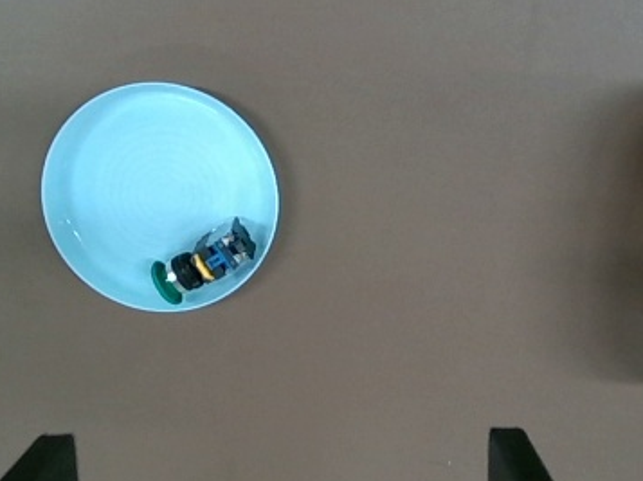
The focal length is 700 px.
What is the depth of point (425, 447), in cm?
61.8
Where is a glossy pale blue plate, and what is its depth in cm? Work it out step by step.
Location: (117, 173)
Edges: (42, 198), (280, 198)
Apparent size = 280 - 42 = 238 px
Actual size ~ 18.7 cm
Distance = focal length * actual size / apparent size = 700 * 18.7 / 238 = 55.0 cm
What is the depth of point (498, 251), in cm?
57.5
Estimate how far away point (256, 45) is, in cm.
53.7
